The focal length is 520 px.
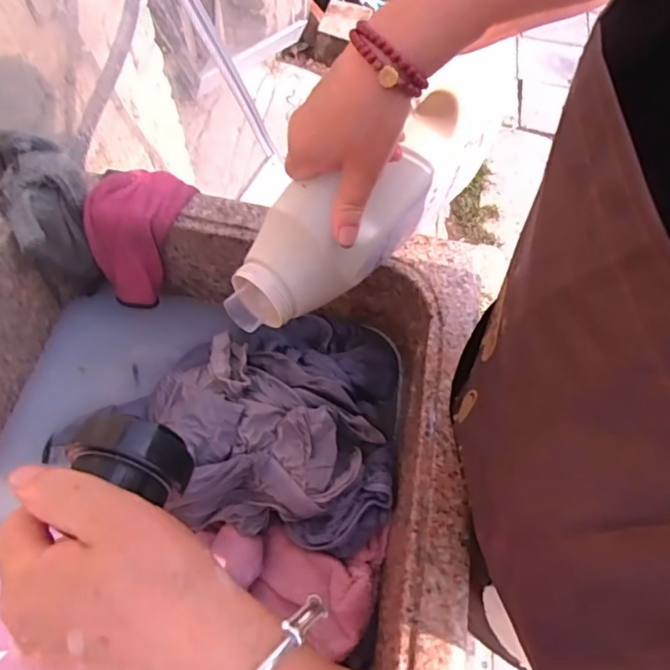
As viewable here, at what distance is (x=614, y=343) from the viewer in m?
0.145

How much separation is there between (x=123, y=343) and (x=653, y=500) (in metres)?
0.622

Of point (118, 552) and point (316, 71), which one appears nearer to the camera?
point (118, 552)

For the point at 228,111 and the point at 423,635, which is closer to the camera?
the point at 423,635

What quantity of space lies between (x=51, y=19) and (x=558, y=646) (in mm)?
805

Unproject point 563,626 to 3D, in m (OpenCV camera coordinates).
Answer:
(0.079, 0.101, 0.180)

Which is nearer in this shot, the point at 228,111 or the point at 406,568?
the point at 406,568

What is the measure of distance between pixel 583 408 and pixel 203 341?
56.5 centimetres

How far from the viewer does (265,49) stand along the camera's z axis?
5.393ft

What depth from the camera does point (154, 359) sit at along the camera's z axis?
656 millimetres

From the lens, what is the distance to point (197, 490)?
19.50 inches

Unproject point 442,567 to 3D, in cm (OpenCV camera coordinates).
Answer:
(8.6, 18.7, 41.7)

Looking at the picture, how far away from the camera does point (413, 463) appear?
47.3cm

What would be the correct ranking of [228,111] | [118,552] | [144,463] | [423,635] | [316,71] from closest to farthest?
[118,552] → [144,463] → [423,635] → [228,111] → [316,71]

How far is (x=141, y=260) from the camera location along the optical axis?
23.20 inches

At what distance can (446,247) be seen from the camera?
1.884 feet

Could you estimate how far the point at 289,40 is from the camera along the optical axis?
1.714m

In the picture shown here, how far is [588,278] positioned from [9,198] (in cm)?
56.5

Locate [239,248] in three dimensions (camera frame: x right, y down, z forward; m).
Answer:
(-0.106, -0.096, 0.577)

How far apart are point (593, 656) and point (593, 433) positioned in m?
0.077

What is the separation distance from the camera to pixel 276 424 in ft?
1.785

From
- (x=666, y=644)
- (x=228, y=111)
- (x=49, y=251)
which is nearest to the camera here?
(x=666, y=644)

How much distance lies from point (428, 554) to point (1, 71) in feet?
2.219
